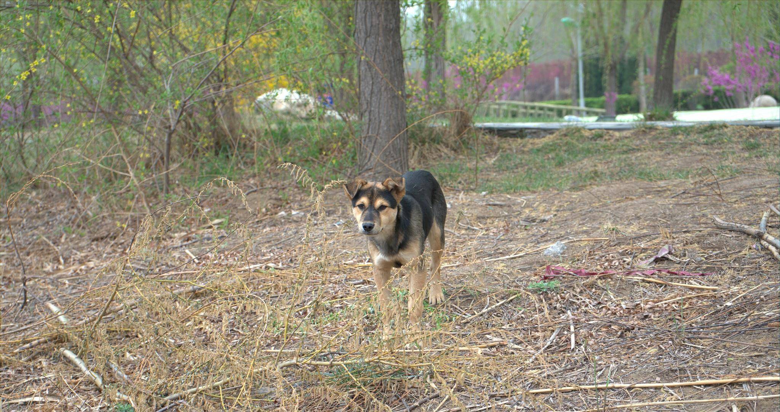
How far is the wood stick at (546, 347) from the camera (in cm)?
427.0
